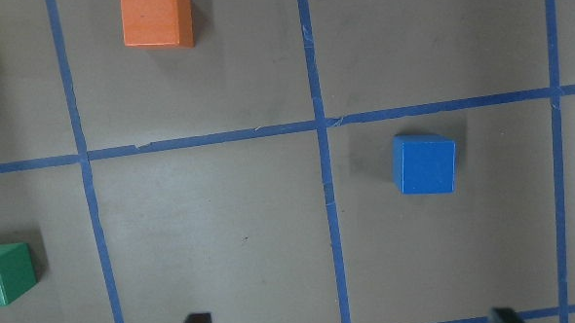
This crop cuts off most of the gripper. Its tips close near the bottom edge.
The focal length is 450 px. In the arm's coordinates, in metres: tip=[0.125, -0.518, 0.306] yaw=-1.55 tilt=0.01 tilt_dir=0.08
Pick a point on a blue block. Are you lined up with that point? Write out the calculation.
Blue block: at (423, 157)
Where the gripper would land: (326, 182)
Offset right in the image ≈ 0.089 m
Offset up in the image ≈ 0.030 m
Image right, in the arm's axes = (cos(yaw), sin(yaw)) = (cos(-1.55), sin(-1.55)) = (0.021, -1.000)
Image up, in the arm's axes = (-sin(yaw), cos(yaw)) = (1.000, 0.021)
Move = offset right × image right + offset up × image up = 0.089 × (0.021, -1.000) + 0.030 × (1.000, 0.021) = (0.032, -0.088) m
Goal = tip + move = (0.125, -0.518) + (0.032, -0.088) = (0.157, -0.606) m
Length of the move = √(0.032² + (-0.088)²) = 0.094 m
Lined up (within 0.02 m)? 0.094 ≥ 0.02, so no
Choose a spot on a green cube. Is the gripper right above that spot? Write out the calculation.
Green cube: at (18, 279)
Where the gripper would land: (326, 182)
Offset right in the image ≈ -0.316 m
Offset up in the image ≈ -0.088 m
Image right, in the arm's axes = (cos(yaw), sin(yaw)) = (cos(-1.55), sin(-1.55)) = (0.021, -1.000)
Image up, in the arm's axes = (-sin(yaw), cos(yaw)) = (1.000, 0.021)
Move = offset right × image right + offset up × image up = -0.316 × (0.021, -1.000) + (-0.088) × (1.000, 0.021) = (-0.095, 0.314) m
Goal = tip + move = (0.125, -0.518) + (-0.095, 0.314) = (0.030, -0.204) m
Length of the move = √((-0.095)² + 0.314²) = 0.328 m
Lined up (within 0.02 m)? 0.328 ≥ 0.02, so no
